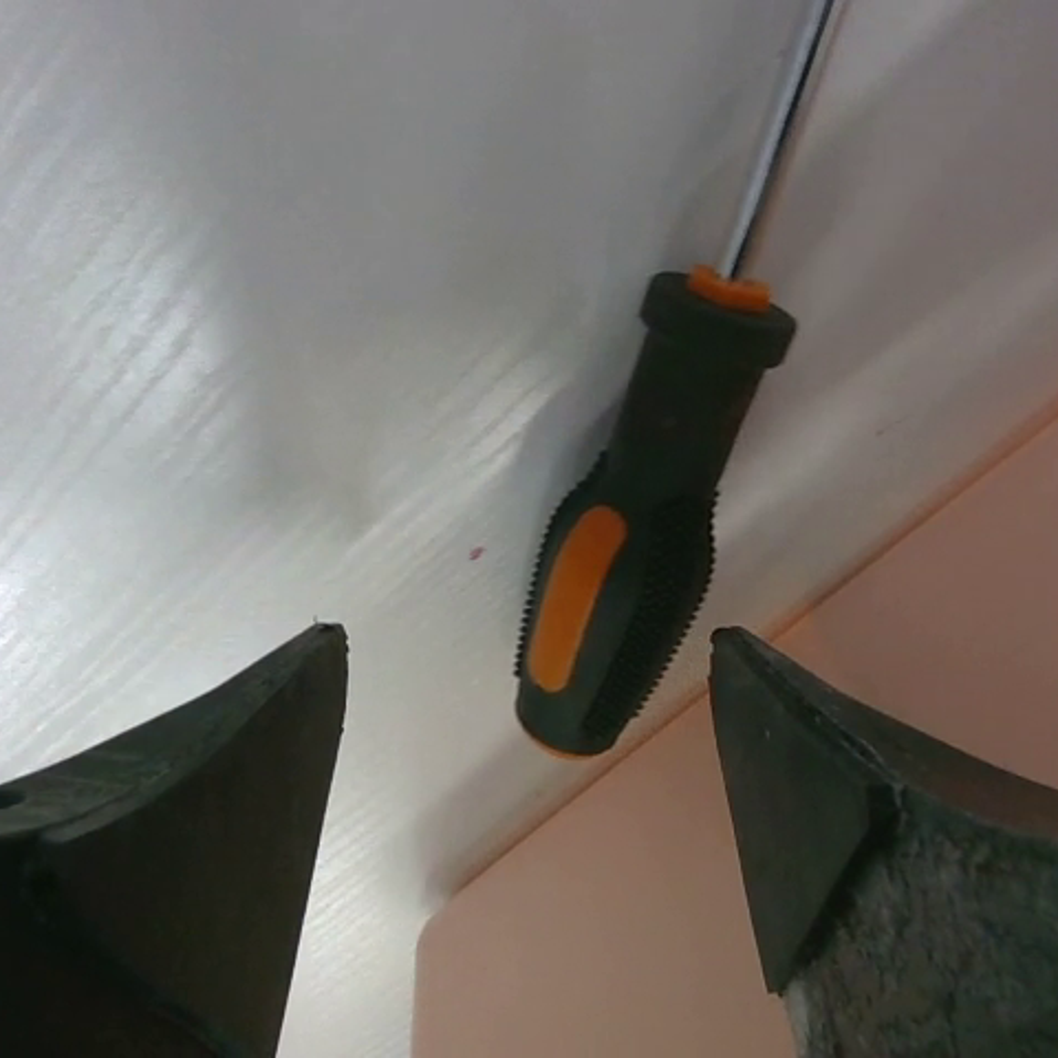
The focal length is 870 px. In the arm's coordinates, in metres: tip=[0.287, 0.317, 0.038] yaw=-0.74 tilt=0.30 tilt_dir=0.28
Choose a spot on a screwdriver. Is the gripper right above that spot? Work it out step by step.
Screwdriver: pixel (622, 574)
Going straight down, the gripper lands at: (503, 544)
Offset right in the image ≈ 0.017 m
Offset up in the image ≈ 0.010 m, after correcting for the viewing angle (in raw pixels, the point is below the landing spot)
Image right, in the arm's axes = (cos(yaw), sin(yaw)) = (cos(-0.74), sin(-0.74)) = (0.738, -0.674)
Image up, in the arm's axes = (-sin(yaw), cos(yaw)) = (0.674, 0.738)
Move = offset right · image right + offset up · image up = 0.017 · (0.738, -0.674) + 0.010 · (0.674, 0.738) = (0.019, -0.004) m
Goal = tip + move = (0.287, 0.317) + (0.019, -0.004) = (0.306, 0.313) m
Distance to move = √(0.019² + (-0.004)²) = 0.019 m
Lined up (within 0.02 m)? 0.019 < 0.02, so yes
